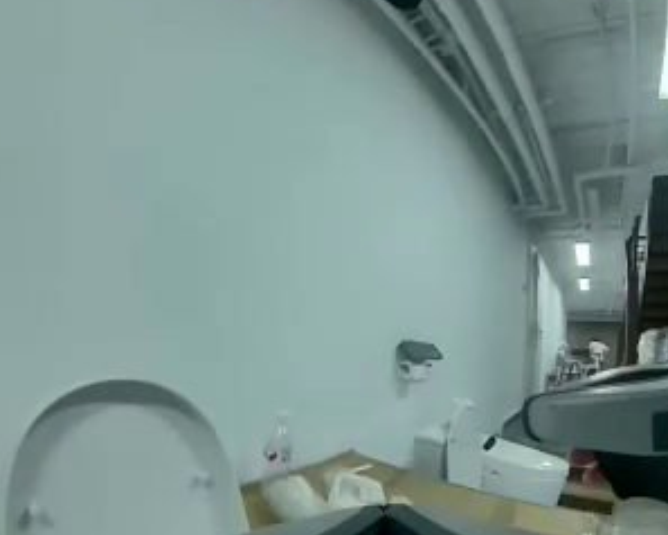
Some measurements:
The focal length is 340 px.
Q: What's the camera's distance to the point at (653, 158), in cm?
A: approximately 209.7 centimeters
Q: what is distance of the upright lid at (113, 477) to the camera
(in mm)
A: approximately 368 millimeters
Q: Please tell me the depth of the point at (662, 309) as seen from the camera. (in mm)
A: approximately 2896 millimeters
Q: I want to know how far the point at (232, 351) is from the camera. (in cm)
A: approximately 79.0 centimeters
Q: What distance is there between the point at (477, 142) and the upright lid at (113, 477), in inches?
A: approximately 105.4 inches
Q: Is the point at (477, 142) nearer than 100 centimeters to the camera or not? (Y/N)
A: N
